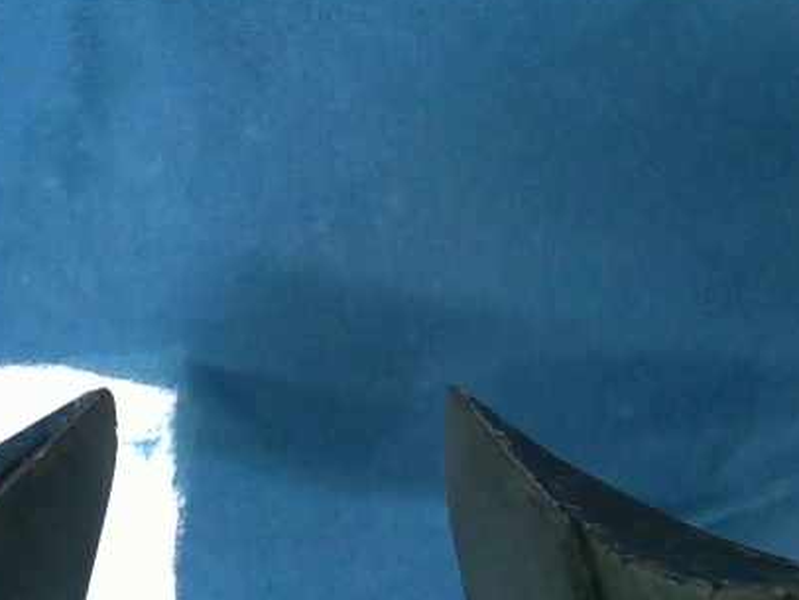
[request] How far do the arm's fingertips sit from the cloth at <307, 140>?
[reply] 0.053 metres.
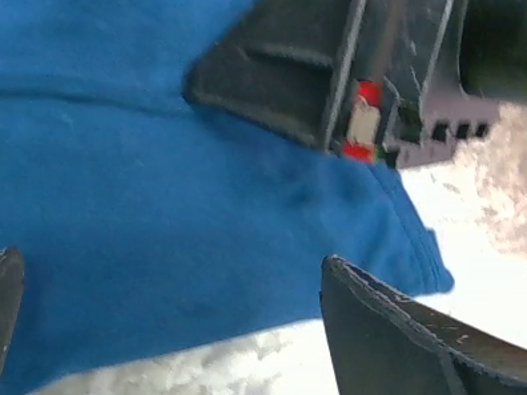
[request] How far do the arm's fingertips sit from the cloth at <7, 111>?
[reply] 0.077 metres.
